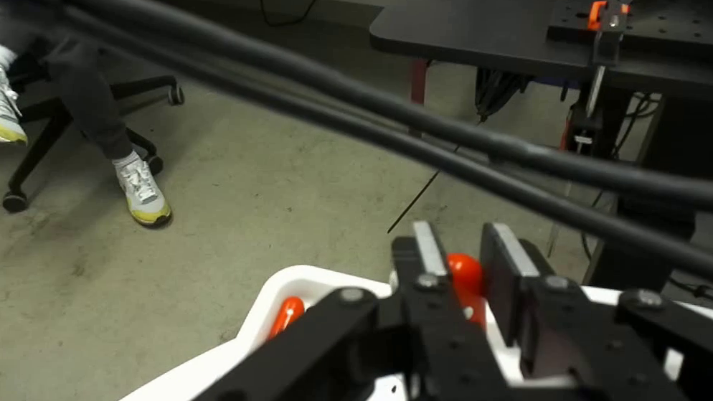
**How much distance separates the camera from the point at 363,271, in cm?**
140

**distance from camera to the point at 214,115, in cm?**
200

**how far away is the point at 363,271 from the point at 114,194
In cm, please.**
87

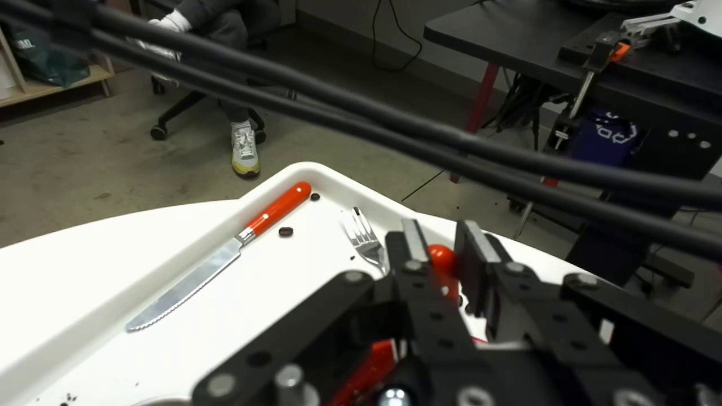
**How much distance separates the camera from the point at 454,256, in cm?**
17

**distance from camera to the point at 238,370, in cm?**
9

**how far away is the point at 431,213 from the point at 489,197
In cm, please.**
29

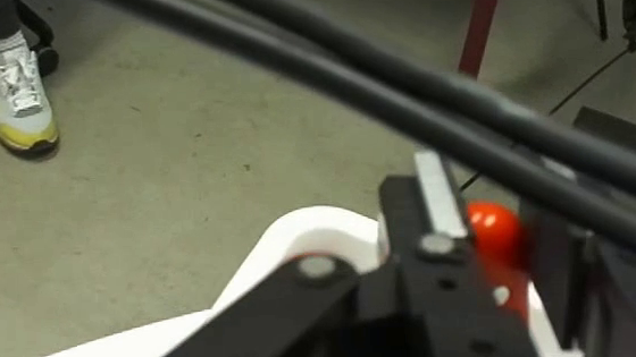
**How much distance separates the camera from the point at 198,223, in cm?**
144

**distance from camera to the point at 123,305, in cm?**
130

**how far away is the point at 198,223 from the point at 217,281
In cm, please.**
13

